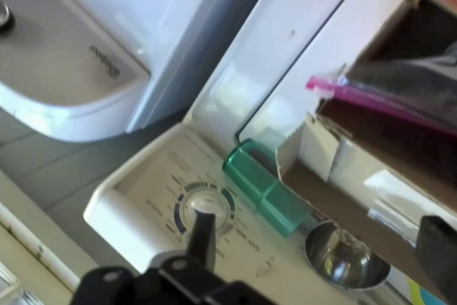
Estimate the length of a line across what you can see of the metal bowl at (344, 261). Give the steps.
Real span ≈ 11.6 cm
Opposite edges: (307, 236), (379, 283)
Span in the image = √((379 - 307)² + (283 - 236)²) = 86 px
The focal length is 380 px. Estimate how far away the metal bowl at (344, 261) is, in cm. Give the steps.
Depth = focal length × real span / span in the image = 380 × 11.6 / 86 = 51.3 cm
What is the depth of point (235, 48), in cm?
52.4
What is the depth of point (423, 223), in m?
0.153
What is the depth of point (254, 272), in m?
0.550
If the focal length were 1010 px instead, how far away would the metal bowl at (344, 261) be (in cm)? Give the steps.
Depth = focal length × real span / span in the image = 1010 × 11.6 / 86 = 136.2 cm
